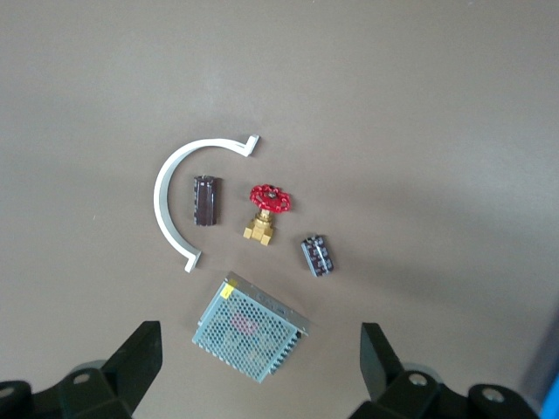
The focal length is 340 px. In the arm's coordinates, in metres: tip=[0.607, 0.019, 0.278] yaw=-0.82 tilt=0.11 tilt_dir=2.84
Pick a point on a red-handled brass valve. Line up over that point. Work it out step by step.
Red-handled brass valve: at (268, 198)
Spot straight below the gripper: (296, 228)
Error right in the image ≈ -0.030 m
Error up in the image ≈ 0.044 m
Image right, in the arm's axes = (cos(yaw), sin(yaw)) = (cos(-0.82), sin(-0.82)) = (0.682, -0.731)
Image up, in the arm's axes = (-sin(yaw), cos(yaw)) = (0.731, 0.682)
Move = error right * image right + error up * image up = -0.030 * (0.682, -0.731) + 0.044 * (0.731, 0.682) = (0.012, 0.052) m
New position = tip + move = (0.607, 0.019) + (0.012, 0.052) = (0.619, 0.071) m
Length of the move = sqrt(0.012^2 + 0.052^2) = 0.053 m
Lined up already (within 0.02 m)? 0.053 >= 0.02, so no
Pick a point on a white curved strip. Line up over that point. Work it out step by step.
White curved strip: at (168, 227)
Spot straight below the gripper: (296, 228)
Error right in the image ≈ -0.168 m
Error up in the image ≈ 0.006 m
Image right, in the arm's axes = (cos(yaw), sin(yaw)) = (cos(-0.82), sin(-0.82)) = (0.682, -0.731)
Image up, in the arm's axes = (-sin(yaw), cos(yaw)) = (0.731, 0.682)
Move = error right * image right + error up * image up = -0.168 * (0.682, -0.731) + 0.006 * (0.731, 0.682) = (-0.110, 0.127) m
New position = tip + move = (0.607, 0.019) + (-0.110, 0.127) = (0.497, 0.146) m
Length of the move = sqrt((-0.110)^2 + 0.127^2) = 0.168 m
Lined up already (within 0.02 m)? 0.168 >= 0.02, so no
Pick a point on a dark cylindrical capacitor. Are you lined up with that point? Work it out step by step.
Dark cylindrical capacitor: at (204, 183)
Spot straight below the gripper: (296, 228)
Error right in the image ≈ -0.111 m
Error up in the image ≈ 0.063 m
Image right, in the arm's axes = (cos(yaw), sin(yaw)) = (cos(-0.82), sin(-0.82)) = (0.682, -0.731)
Image up, in the arm's axes = (-sin(yaw), cos(yaw)) = (0.731, 0.682)
Move = error right * image right + error up * image up = -0.111 * (0.682, -0.731) + 0.063 * (0.731, 0.682) = (-0.030, 0.124) m
New position = tip + move = (0.607, 0.019) + (-0.030, 0.124) = (0.577, 0.143) m
Length of the move = sqrt((-0.030)^2 + 0.124^2) = 0.128 m
Lined up (within 0.02 m)? 0.128 >= 0.02, so no
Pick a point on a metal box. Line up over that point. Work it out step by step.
Metal box: at (247, 329)
Spot straight below the gripper: (296, 228)
Error right in the image ≈ -0.064 m
Error up in the image ≈ -0.129 m
Image right, in the arm's axes = (cos(yaw), sin(yaw)) = (cos(-0.82), sin(-0.82)) = (0.682, -0.731)
Image up, in the arm's axes = (-sin(yaw), cos(yaw)) = (0.731, 0.682)
Move = error right * image right + error up * image up = -0.064 * (0.682, -0.731) + (-0.129) * (0.731, 0.682) = (-0.138, -0.041) m
New position = tip + move = (0.607, 0.019) + (-0.138, -0.041) = (0.469, -0.022) m
Length of the move = sqrt((-0.138)^2 + (-0.041)^2) = 0.144 m
Lined up already (within 0.02 m)? 0.144 >= 0.02, so no
